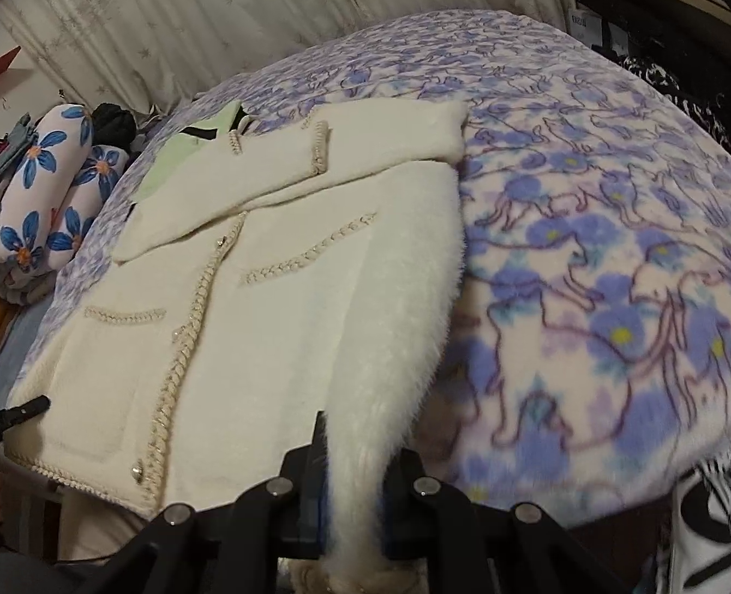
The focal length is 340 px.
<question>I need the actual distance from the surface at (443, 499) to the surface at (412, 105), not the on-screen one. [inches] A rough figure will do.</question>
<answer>About 19 in.</answer>
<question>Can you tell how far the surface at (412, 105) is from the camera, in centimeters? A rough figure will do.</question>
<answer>About 43 cm.</answer>
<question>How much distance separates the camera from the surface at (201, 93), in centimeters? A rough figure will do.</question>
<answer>About 128 cm.</answer>
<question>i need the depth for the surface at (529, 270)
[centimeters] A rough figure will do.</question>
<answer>About 22 cm.</answer>
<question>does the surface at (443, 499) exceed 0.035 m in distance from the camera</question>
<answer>Yes.</answer>
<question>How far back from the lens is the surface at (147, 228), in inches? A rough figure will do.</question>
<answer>About 18 in.</answer>
